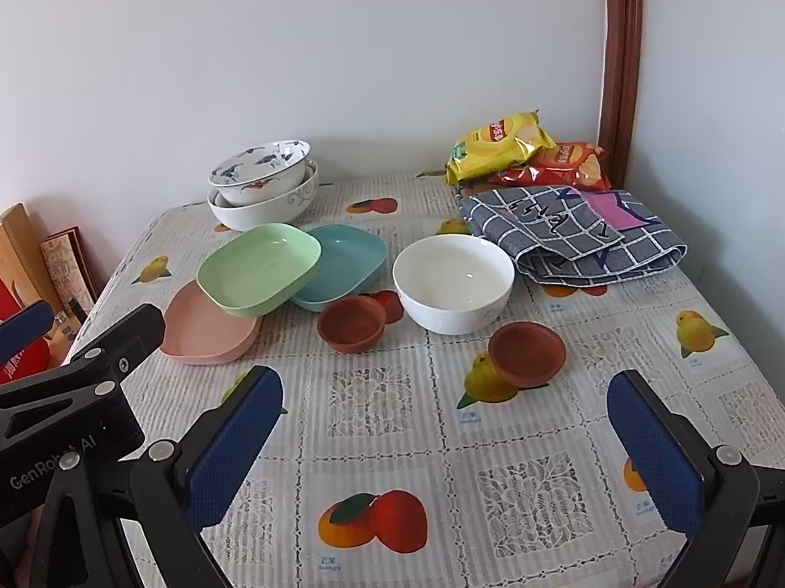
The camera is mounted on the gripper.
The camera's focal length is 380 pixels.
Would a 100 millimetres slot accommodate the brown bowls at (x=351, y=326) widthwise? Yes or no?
yes
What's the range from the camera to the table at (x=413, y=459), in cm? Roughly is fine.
28 centimetres
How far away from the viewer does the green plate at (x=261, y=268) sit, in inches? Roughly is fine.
17 inches
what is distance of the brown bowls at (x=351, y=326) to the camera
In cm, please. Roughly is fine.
39 centimetres
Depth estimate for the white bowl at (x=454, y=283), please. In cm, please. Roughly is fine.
43 centimetres
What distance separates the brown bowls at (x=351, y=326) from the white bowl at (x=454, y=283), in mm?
124 millimetres
